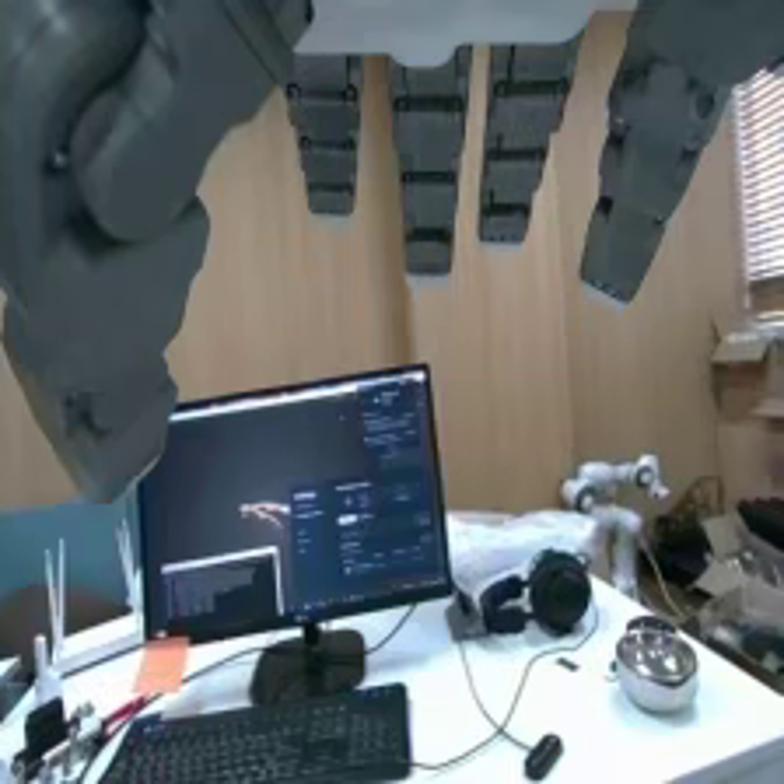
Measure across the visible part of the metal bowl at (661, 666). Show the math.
True size ~ 10.6 cm
Opposite edges: (617, 666), (694, 666)
Apparent size = 694 - 617 = 77 px
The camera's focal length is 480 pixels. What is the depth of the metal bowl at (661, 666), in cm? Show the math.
Distance = focal length * true size / apparent size = 480 * 10.6 / 77 = 66.1 cm
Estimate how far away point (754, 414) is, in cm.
286.8
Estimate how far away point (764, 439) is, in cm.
290.9
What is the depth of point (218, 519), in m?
0.862
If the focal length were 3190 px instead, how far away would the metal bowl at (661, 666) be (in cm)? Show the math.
Distance = focal length * true size / apparent size = 3190 * 10.6 / 77 = 439.1 cm
